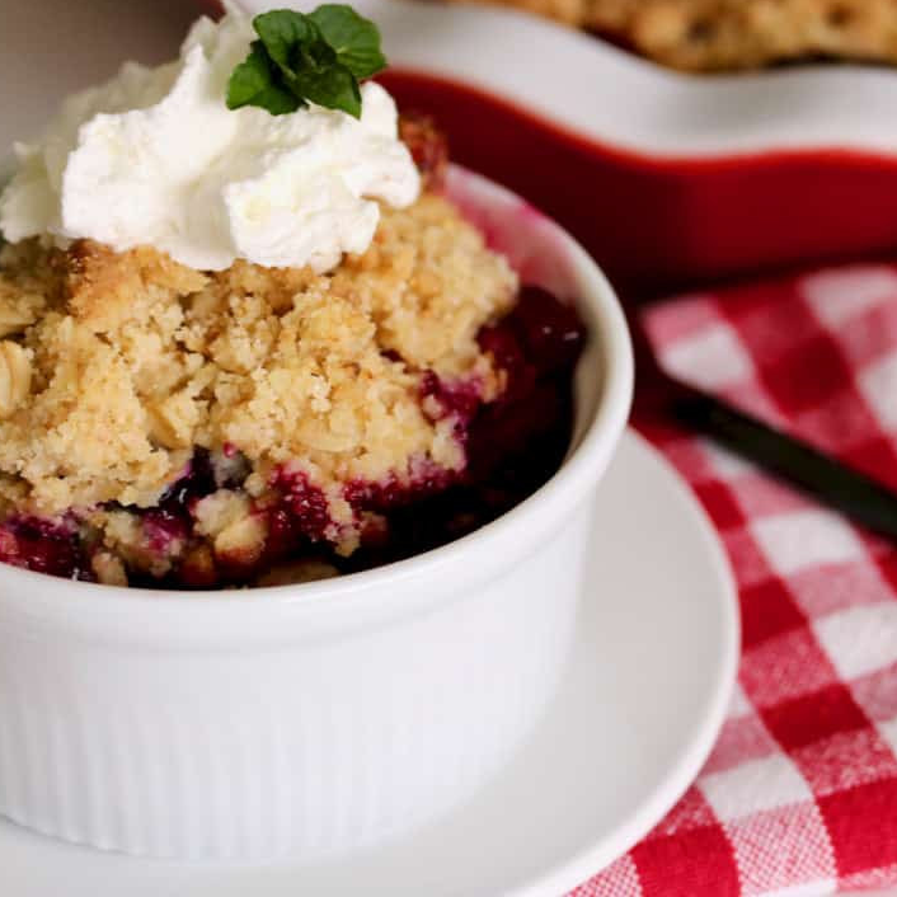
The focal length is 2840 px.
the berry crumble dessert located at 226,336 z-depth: 323 millimeters
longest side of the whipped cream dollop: 45 millimeters
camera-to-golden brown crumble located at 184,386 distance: 321 millimeters
